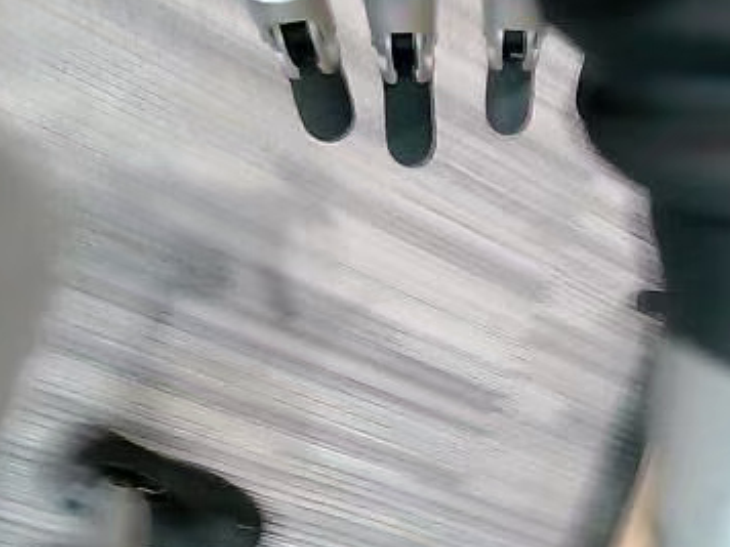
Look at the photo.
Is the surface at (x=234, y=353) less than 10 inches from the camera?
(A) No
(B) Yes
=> A
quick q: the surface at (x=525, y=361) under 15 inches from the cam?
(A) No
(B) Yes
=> A
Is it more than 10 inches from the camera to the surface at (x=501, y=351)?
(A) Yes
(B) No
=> A
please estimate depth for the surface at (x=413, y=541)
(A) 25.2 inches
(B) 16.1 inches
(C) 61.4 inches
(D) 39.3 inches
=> A
